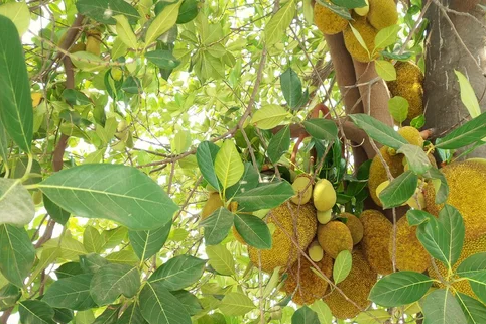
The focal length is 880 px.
Input: How far does the green leaf located at (x=111, y=195) extend at its longest in millimetres? Tell me briefly.
Output: The estimate for the length of the green leaf located at (x=111, y=195) is 160 mm.
Input: How far does the green leaf located at (x=111, y=195) lie from the point of view of this shot in millimetres? Tell me briefly.
Output: The range from the camera to the green leaf located at (x=111, y=195) is 1033 mm.
Input: Check whether the width of the green leaf located at (x=111, y=195) is under 50 mm. Write 1 for yes and 0 for no.
Output: 0
